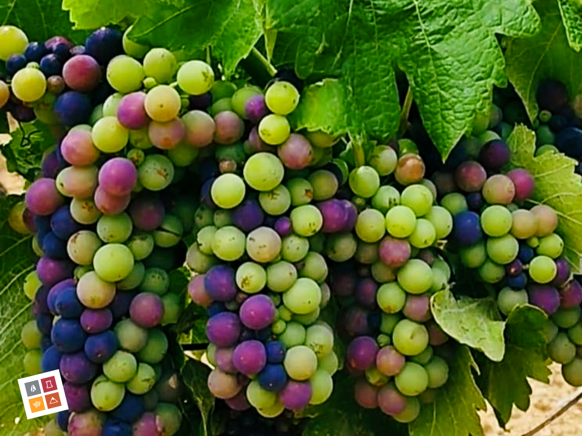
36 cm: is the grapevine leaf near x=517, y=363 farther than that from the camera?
Yes
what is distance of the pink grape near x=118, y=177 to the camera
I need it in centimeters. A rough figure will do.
Depth: 46 cm.
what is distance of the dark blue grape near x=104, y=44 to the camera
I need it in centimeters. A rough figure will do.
Roughly 48 cm from the viewpoint.
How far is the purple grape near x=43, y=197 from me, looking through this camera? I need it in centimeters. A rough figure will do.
It's roughly 48 cm from the lens.
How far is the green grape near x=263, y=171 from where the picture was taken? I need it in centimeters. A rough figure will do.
That's 47 cm.
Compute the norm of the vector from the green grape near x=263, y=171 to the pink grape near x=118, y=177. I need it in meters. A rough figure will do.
0.05 m or so.
